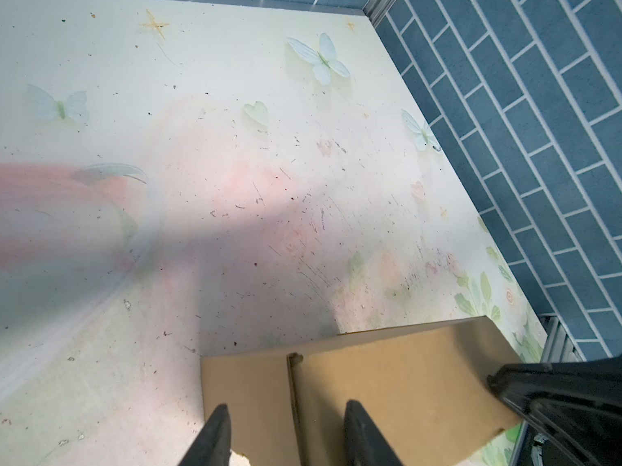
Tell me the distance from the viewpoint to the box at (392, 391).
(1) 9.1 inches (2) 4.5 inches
2
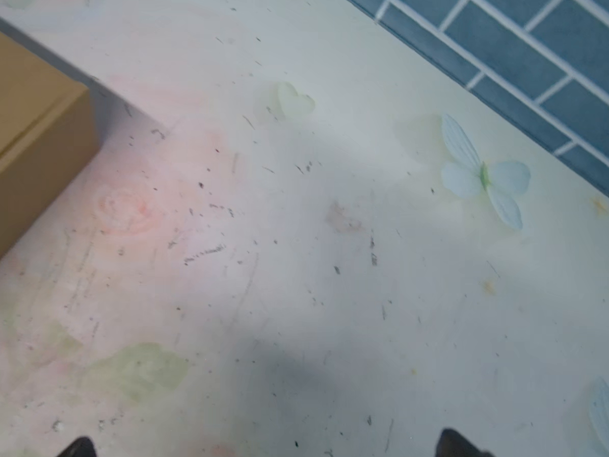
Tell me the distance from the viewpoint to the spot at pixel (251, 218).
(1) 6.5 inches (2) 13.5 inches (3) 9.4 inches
3
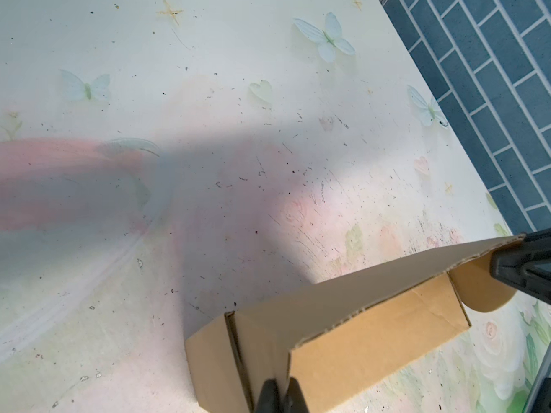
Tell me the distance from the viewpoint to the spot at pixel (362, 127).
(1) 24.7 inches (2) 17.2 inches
2
